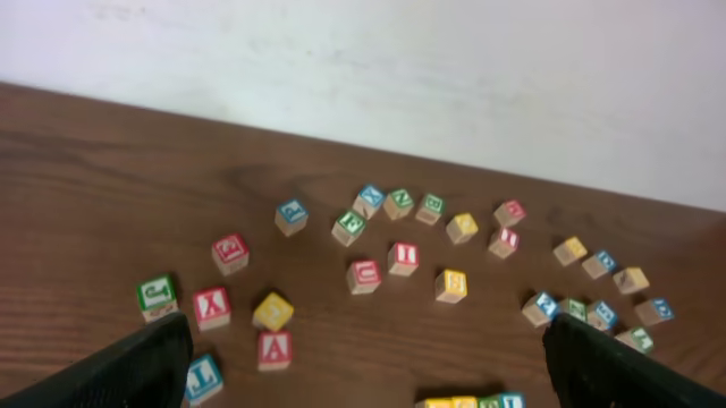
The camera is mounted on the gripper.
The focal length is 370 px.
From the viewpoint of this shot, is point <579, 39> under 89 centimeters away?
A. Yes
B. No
A
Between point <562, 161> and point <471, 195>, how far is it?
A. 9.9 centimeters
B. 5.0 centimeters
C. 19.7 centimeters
C
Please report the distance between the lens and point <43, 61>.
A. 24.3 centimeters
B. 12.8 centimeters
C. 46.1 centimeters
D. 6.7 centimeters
C
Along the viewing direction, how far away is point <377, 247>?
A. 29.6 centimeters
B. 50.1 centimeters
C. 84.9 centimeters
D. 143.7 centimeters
B
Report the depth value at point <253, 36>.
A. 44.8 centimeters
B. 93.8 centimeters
A
